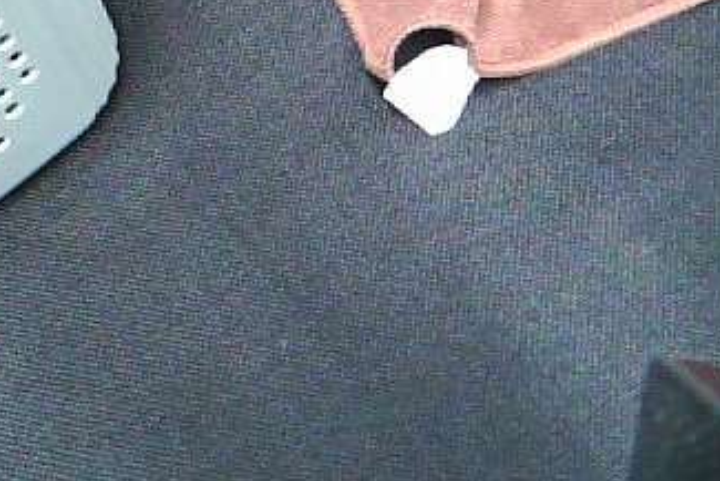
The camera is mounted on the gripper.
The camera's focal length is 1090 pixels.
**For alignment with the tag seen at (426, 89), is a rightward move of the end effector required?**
Yes.

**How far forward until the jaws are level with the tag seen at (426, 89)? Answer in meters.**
The tag seen at (426, 89): 0.254 meters.

